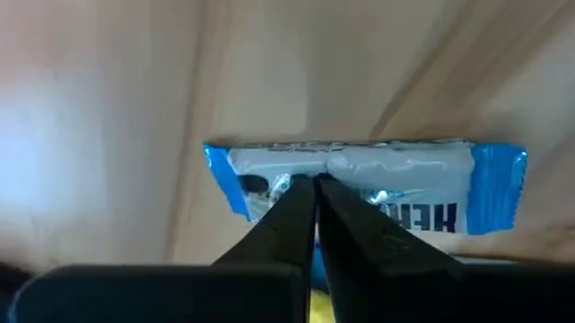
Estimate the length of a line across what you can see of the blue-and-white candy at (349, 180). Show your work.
Actual size ≈ 9.3 cm
Endpoints: (210, 172), (522, 190)
Size in the image = √((522 - 210)² + (190 - 172)²) = 313 px
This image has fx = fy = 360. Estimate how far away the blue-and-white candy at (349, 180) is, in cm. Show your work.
Depth = focal length × actual size / size in the image = 360 × 9.3 / 313 = 10.7 cm
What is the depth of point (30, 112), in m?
0.13
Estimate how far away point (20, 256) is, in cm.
21.4
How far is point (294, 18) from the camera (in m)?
0.09
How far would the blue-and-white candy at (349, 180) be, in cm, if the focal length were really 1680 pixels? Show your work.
Depth = focal length × actual size / size in the image = 1680 × 9.3 / 313 = 49.9 cm
